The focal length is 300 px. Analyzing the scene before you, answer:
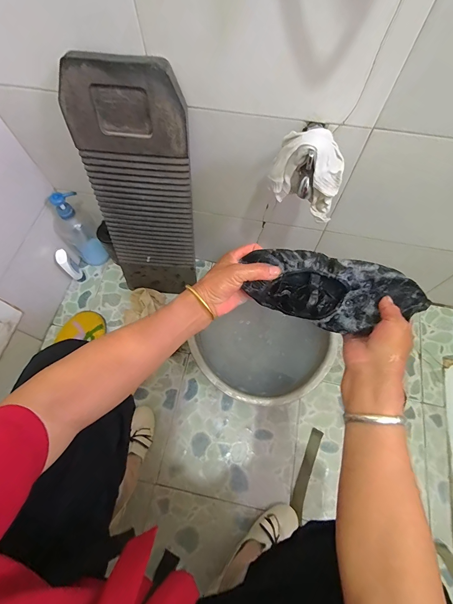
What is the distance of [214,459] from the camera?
2.336 ft

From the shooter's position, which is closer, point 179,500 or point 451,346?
point 179,500

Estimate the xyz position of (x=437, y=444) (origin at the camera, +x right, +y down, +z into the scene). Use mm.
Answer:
(500, 336, 733)

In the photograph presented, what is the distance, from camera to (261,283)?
39.7 centimetres

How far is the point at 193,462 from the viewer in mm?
707

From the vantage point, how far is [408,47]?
337 millimetres

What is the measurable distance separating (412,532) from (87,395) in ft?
1.037

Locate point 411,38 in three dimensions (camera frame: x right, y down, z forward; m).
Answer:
(0.210, -0.299, 0.330)

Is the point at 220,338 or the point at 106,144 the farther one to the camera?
the point at 220,338

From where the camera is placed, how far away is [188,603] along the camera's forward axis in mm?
283

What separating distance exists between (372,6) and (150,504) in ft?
2.942

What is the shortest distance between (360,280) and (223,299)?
173 millimetres

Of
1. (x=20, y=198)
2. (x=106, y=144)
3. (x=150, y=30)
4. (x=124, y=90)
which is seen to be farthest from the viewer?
(x=20, y=198)

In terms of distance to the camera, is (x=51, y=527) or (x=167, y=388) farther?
(x=167, y=388)

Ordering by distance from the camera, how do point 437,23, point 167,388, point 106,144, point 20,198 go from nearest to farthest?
1. point 437,23
2. point 106,144
3. point 20,198
4. point 167,388

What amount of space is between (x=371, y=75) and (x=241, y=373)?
1.938 feet

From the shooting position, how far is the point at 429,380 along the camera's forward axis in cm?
78.8

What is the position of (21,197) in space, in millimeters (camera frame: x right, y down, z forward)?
(-444, -227, 634)

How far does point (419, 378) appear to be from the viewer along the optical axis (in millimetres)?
782

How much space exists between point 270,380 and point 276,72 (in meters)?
0.589

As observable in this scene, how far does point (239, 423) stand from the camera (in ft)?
2.436

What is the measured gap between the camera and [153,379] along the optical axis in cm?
77.0

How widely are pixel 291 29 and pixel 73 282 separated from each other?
78.8 cm
